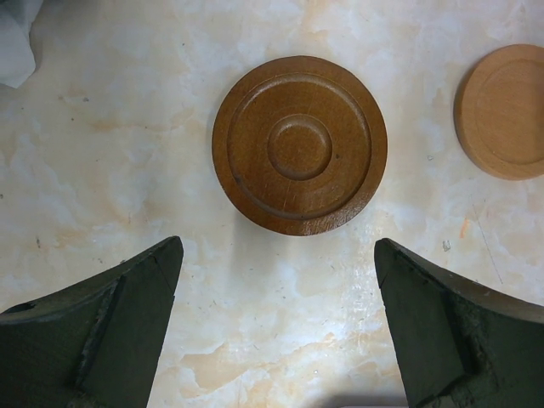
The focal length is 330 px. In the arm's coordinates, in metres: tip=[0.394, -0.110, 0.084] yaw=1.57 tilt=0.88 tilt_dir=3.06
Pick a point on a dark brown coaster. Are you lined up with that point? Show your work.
Dark brown coaster: pixel (299, 144)
Where the gripper would land, going straight down: (269, 235)
Error right in the picture ≈ 0.018 m
Error up in the picture ≈ 0.057 m
Picture right, in the arm's axes = (cos(yaw), sin(yaw)) = (cos(1.57), sin(1.57)) = (0.001, 1.000)
Picture up, in the arm's axes = (-sin(yaw), cos(yaw)) = (-1.000, 0.001)
Move = error right · picture right + error up · picture up = 0.018 · (0.001, 1.000) + 0.057 · (-1.000, 0.001) = (-0.057, 0.018) m
Target = tip + move = (0.394, -0.110) + (-0.057, 0.018) = (0.337, -0.092) m
Length of the move = √((-0.057)² + 0.018²) = 0.060 m
Lined up (within 0.02 m)? 0.060 ≥ 0.02, so no
